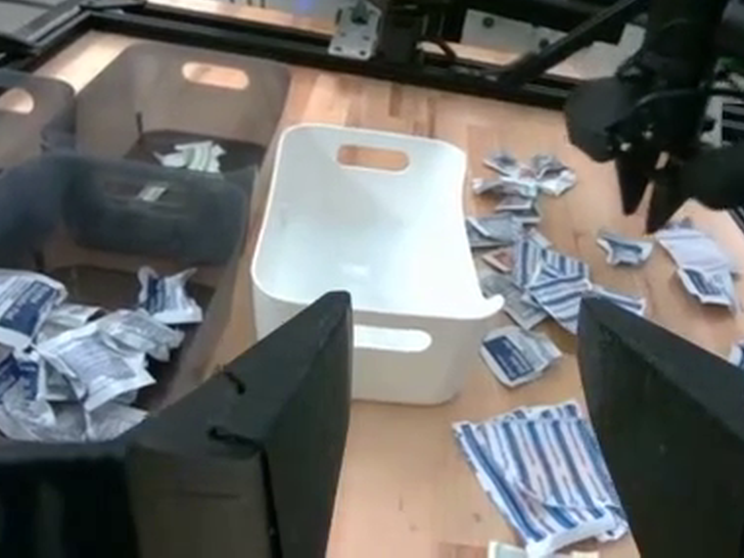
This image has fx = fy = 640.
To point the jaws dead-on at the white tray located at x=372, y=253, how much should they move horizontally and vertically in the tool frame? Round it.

4cm left / 12cm down

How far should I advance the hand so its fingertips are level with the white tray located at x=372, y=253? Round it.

30cm

